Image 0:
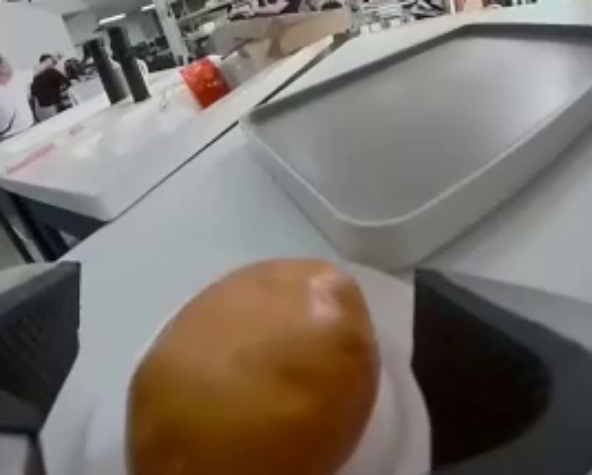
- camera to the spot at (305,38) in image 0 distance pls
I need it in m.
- 0.565 metres
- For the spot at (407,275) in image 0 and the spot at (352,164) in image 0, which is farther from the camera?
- the spot at (352,164) in image 0
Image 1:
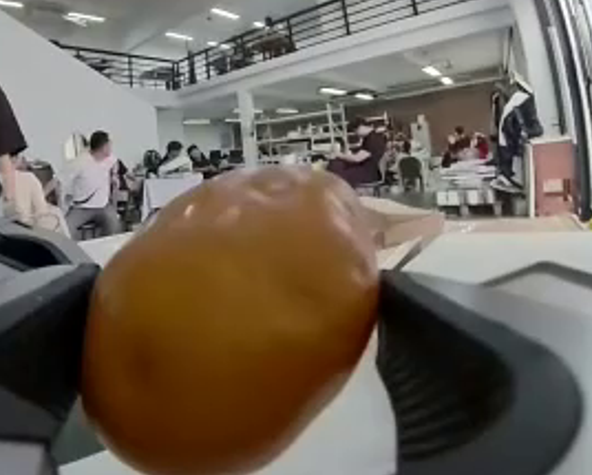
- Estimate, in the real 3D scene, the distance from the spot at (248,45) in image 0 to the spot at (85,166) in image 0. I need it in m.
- 0.456 metres
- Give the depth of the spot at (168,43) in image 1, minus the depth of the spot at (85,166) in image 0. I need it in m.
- 4.994 metres
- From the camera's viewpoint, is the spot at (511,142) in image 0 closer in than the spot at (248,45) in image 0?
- yes
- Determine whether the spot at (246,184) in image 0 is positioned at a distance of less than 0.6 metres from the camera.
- yes
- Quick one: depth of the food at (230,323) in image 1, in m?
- 0.069 metres
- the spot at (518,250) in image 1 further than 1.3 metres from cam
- no
